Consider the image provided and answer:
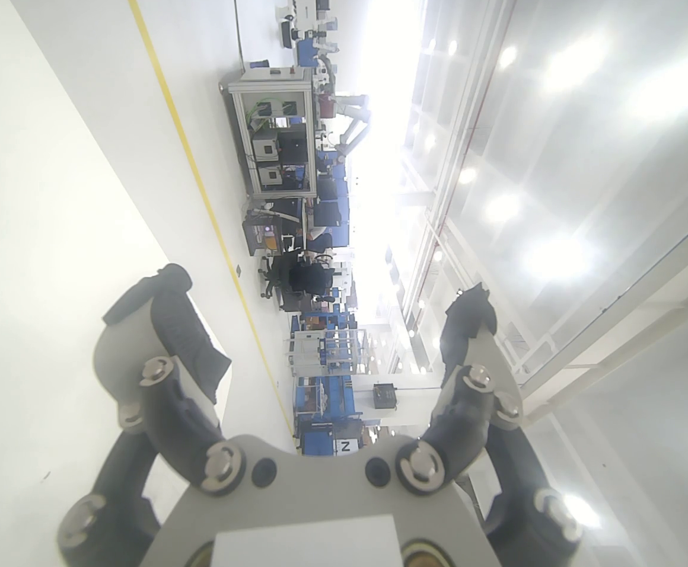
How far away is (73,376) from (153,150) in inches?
69.18

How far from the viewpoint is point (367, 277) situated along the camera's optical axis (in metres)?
6.526

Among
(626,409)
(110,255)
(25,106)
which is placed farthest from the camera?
(626,409)

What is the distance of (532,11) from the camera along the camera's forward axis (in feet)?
12.201

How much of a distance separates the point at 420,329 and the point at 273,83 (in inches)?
245.10

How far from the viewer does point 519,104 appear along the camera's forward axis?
13.342 feet

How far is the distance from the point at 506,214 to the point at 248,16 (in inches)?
185.84

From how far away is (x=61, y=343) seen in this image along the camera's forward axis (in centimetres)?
31.0

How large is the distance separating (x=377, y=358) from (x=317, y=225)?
494.4cm

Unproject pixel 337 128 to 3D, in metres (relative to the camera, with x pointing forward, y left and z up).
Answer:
(3.647, 0.104, 2.126)

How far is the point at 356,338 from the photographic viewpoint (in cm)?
668.9

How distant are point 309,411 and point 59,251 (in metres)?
6.460

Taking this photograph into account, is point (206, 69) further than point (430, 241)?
No

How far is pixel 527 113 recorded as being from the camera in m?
3.954

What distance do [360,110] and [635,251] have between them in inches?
137.09

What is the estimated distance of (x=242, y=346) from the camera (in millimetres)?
2992

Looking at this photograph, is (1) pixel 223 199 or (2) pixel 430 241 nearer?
(1) pixel 223 199

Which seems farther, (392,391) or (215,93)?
(392,391)

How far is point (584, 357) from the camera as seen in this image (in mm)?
4048

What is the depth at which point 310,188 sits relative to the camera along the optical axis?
342.9 centimetres

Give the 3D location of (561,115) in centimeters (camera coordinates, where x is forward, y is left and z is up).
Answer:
(354.1, -273.1, 212.9)

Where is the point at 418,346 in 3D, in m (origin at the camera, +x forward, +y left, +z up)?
(7.262, -1.970, -1.719)

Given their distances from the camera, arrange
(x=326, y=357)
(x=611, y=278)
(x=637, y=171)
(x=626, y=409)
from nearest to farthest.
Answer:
(x=637, y=171) < (x=611, y=278) < (x=626, y=409) < (x=326, y=357)
